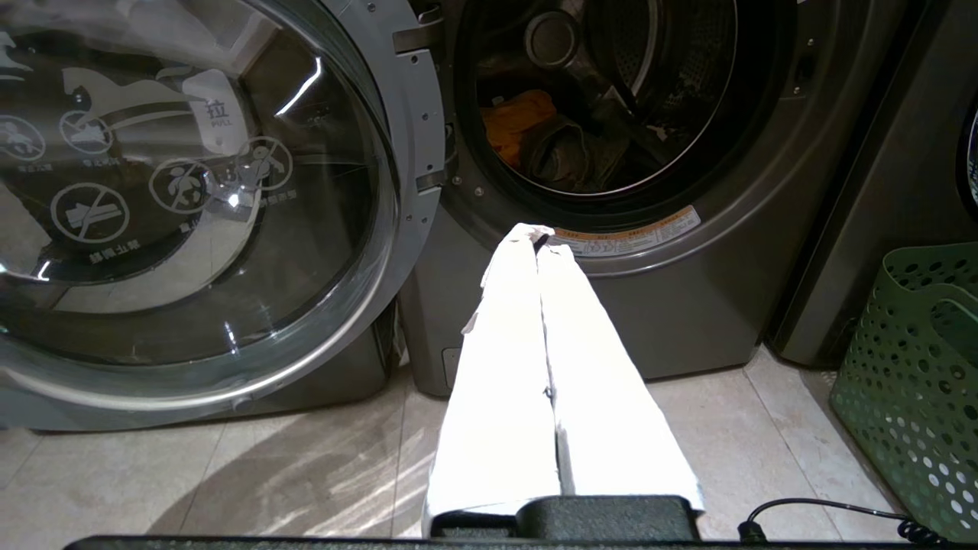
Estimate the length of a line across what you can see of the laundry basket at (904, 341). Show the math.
Physical size ~ 38.4 cm
Edges: (904, 248), (904, 505)
Size in the image = 505 - 248 = 257 px
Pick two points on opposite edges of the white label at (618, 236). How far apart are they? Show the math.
Physical size ~ 20.3 cm
Edges: (568, 245), (699, 222)
Size in the image = sqrt((699 - 568)**2 + (245 - 222)**2) = 133 px
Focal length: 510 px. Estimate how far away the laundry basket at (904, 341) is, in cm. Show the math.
Distance from the camera = focal length * physical size / size in the image = 510 * 38.4 / 257 = 76.2 cm
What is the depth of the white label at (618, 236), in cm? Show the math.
Distance from the camera = focal length * physical size / size in the image = 510 * 20.3 / 133 = 77.8 cm
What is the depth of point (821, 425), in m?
0.877
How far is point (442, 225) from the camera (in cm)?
70.2
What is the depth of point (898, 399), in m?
0.744
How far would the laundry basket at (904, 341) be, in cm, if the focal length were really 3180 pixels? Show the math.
Distance from the camera = focal length * physical size / size in the image = 3180 * 38.4 / 257 = 475.1 cm
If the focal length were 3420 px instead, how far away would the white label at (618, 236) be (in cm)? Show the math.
Distance from the camera = focal length * physical size / size in the image = 3420 * 20.3 / 133 = 522.0 cm
